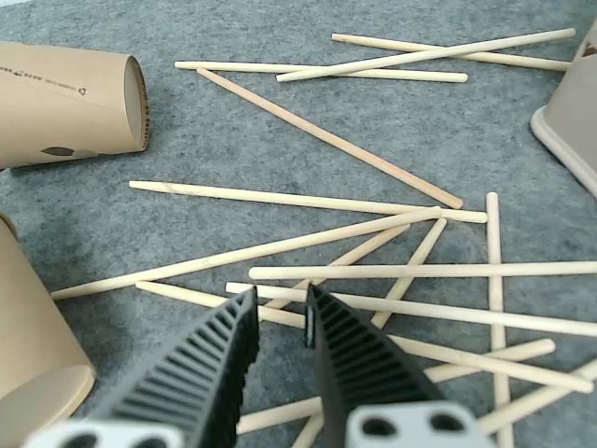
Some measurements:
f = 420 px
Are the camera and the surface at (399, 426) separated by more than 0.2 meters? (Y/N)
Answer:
N
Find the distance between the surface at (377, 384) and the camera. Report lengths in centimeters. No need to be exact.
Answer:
9 centimeters
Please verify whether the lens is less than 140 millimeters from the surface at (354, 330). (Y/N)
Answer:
Y
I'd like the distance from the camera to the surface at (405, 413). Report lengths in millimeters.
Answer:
73 millimeters
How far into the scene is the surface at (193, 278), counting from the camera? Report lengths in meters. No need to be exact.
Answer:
0.20 meters
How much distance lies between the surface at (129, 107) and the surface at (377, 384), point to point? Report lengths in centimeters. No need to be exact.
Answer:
19 centimeters
